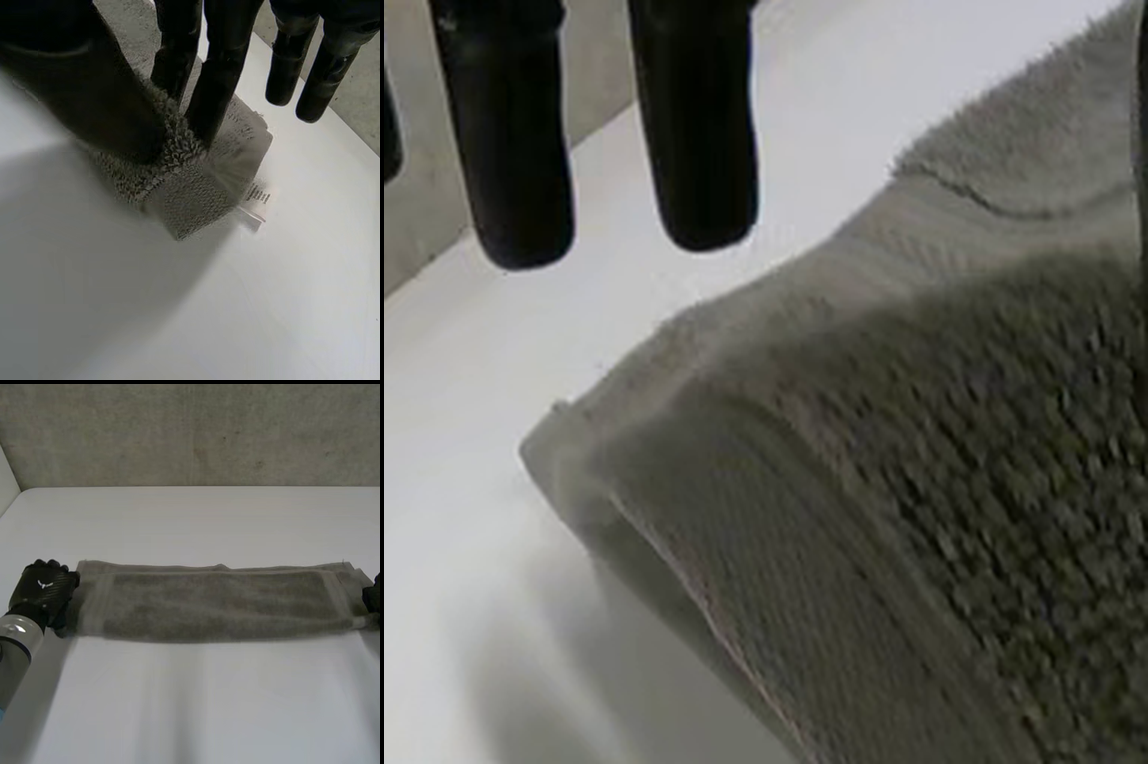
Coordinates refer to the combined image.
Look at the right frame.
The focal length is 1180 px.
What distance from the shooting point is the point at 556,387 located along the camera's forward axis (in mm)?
353

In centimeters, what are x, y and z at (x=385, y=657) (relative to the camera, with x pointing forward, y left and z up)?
(27.3, 9.2, -6.6)

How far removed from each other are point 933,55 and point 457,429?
0.677 ft

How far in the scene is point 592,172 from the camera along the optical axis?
1.922 ft

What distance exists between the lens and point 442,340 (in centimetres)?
48.2

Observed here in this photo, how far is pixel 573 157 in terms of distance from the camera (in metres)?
0.644

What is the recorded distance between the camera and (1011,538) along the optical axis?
13.5cm

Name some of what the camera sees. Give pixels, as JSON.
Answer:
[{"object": "towel", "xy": [937, 574]}]

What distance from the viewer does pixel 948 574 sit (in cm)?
13.3

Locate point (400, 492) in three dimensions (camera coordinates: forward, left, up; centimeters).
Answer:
(35.7, 11.3, -3.4)

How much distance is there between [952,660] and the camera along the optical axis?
0.134m

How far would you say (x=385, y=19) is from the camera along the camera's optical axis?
2.055 ft
